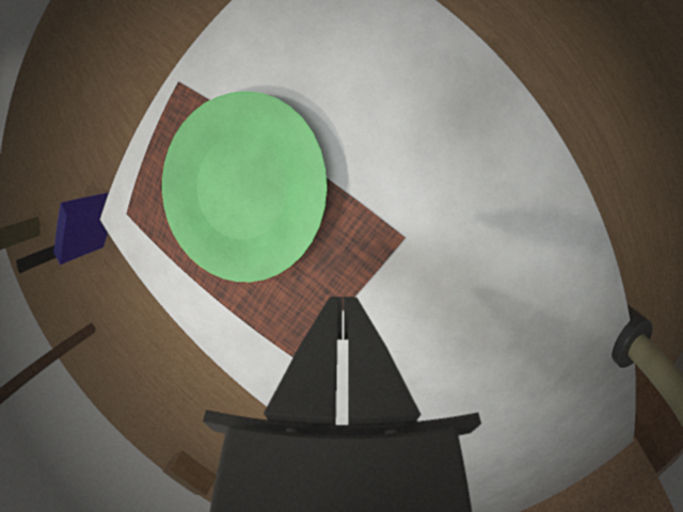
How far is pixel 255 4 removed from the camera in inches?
7.58

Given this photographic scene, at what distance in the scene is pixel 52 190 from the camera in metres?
1.170

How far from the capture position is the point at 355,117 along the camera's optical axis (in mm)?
223

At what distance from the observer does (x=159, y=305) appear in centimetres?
120.8

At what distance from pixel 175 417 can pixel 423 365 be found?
7.471ft

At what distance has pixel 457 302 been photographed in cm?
26.1

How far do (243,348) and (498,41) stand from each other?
1180mm

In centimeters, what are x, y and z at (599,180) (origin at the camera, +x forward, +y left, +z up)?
(69.3, -104.9, 30.6)

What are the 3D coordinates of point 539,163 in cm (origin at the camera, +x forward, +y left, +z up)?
(20.4, -19.7, 9.2)

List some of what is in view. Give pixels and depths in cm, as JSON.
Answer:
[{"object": "plate", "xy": [244, 186], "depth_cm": 25.3}]

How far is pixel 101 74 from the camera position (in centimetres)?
85.2

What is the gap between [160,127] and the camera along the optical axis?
9.85 inches

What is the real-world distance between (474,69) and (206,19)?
124.1 cm

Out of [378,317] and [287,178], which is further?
[378,317]

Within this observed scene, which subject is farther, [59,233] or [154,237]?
[59,233]

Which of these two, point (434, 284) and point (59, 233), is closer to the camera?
point (434, 284)

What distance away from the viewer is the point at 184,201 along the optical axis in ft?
0.859

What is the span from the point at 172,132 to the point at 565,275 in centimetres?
48.9
